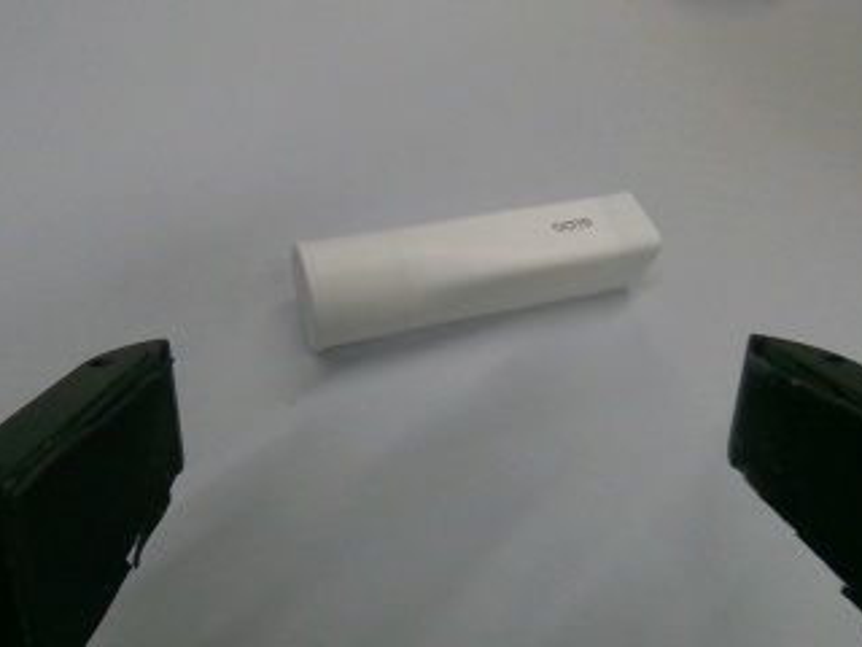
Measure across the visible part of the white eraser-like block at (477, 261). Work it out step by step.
Physical size ~ 2.3 cm
Endpoints: (468, 218), (488, 313)
Size in the image = sqrt((488 - 468)**2 + (313 - 218)**2) = 97 px
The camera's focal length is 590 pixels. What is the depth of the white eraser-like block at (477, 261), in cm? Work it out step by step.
Depth = focal length * physical size / size in the image = 590 * 2.3 / 97 = 14.0 cm
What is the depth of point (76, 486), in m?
0.067
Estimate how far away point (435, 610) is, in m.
0.115
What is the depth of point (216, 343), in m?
0.141
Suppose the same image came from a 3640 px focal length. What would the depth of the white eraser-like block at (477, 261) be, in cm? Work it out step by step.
Depth = focal length * physical size / size in the image = 3640 * 2.3 / 97 = 86.3 cm
